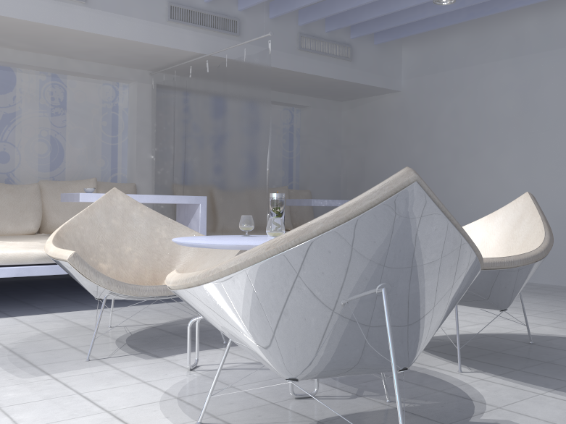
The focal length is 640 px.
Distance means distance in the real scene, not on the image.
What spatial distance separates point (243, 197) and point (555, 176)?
284 centimetres

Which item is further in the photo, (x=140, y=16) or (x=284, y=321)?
(x=140, y=16)

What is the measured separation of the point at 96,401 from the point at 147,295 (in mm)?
724

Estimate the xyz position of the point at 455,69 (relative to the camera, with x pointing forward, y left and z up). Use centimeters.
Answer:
(658, -179, 148)

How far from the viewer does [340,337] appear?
1.62 meters

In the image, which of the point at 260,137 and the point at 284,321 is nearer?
the point at 284,321

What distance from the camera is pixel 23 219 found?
18.0 feet

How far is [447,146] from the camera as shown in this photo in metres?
6.66

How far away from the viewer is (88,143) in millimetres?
6273

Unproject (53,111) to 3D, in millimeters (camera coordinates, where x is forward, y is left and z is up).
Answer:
(6074, 2127, 939)

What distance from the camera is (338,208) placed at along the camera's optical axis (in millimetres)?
1474

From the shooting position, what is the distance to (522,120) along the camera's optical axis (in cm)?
595

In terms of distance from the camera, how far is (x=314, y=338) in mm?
1610

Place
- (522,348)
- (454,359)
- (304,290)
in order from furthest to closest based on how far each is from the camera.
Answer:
(522,348)
(454,359)
(304,290)

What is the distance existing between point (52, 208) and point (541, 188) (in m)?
4.40

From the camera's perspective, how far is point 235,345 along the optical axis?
3.09m

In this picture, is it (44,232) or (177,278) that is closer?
(177,278)

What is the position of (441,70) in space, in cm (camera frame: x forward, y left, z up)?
(673, -168, 151)

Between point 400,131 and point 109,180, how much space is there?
10.5 feet

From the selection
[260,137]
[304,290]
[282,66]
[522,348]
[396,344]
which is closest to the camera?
[304,290]

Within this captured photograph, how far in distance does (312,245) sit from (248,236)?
4.50 feet

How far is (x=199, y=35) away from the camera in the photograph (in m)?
5.62

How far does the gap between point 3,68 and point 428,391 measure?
16.4ft
